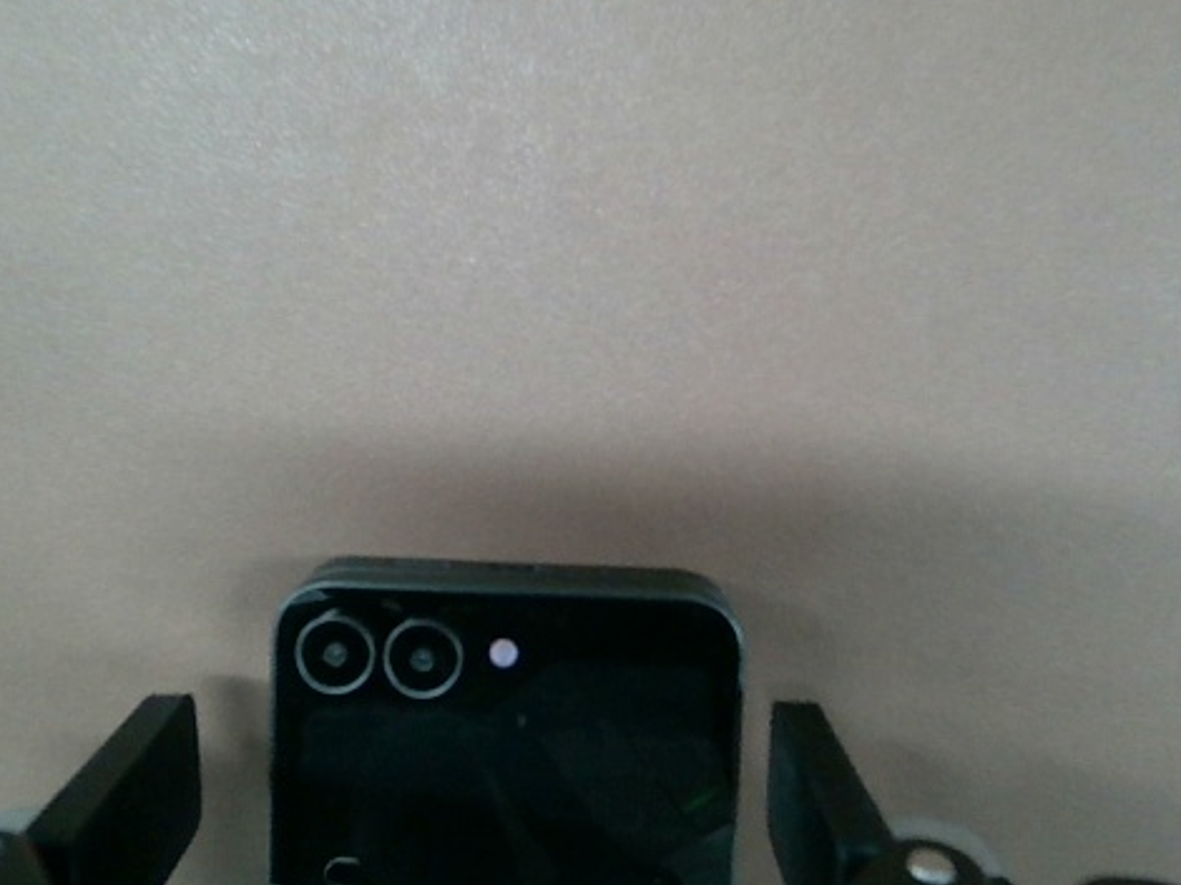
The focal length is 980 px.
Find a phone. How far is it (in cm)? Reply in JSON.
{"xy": [508, 742], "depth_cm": 13.8}
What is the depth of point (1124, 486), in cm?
15.6
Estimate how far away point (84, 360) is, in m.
0.158
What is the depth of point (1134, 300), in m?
0.154
